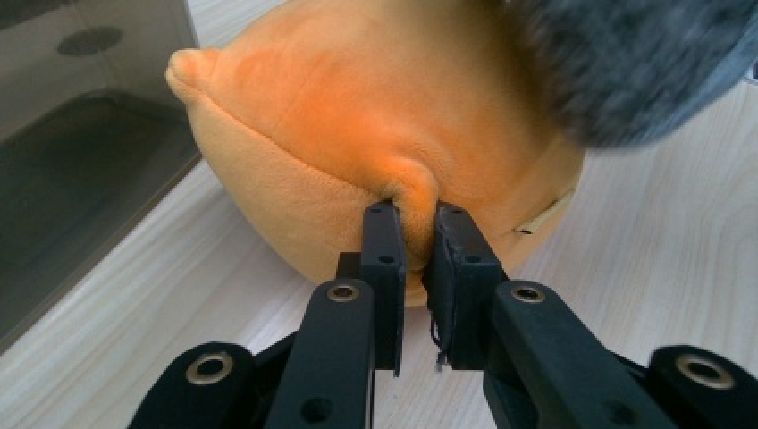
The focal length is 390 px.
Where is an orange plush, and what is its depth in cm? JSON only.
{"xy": [363, 102], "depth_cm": 13.0}
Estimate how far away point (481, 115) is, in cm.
13.0
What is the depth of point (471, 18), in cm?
12.7
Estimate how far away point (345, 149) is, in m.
0.125
